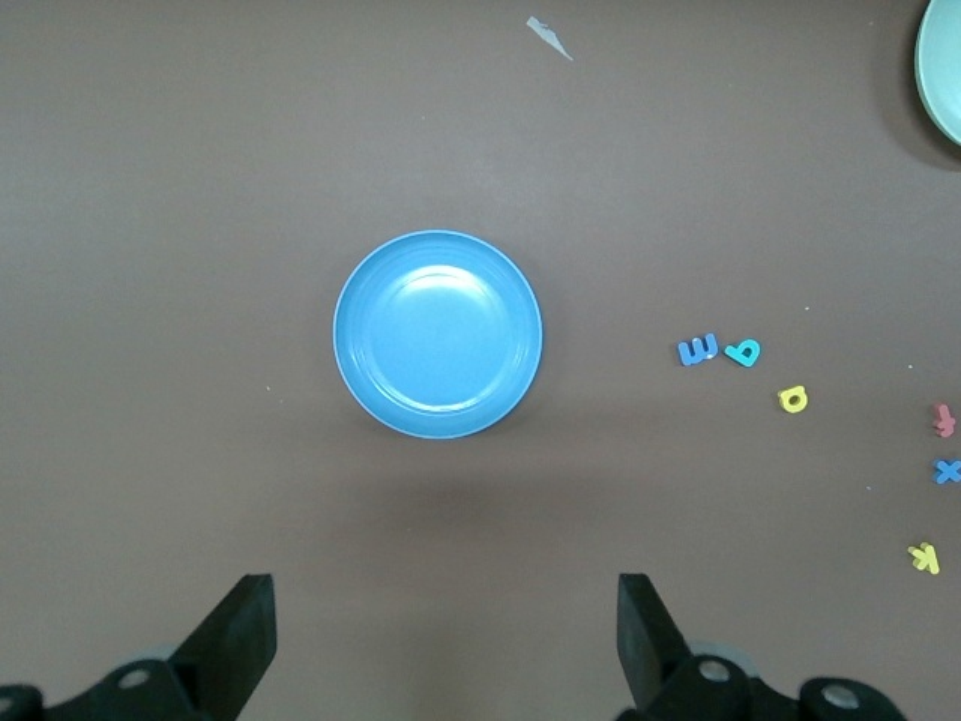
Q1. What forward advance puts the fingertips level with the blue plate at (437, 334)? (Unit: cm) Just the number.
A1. 40.6

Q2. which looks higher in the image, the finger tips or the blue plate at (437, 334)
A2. the blue plate at (437, 334)

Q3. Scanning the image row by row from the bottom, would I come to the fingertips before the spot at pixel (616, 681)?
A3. no

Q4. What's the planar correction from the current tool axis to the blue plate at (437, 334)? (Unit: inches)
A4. left: 1.4 and up: 2.3

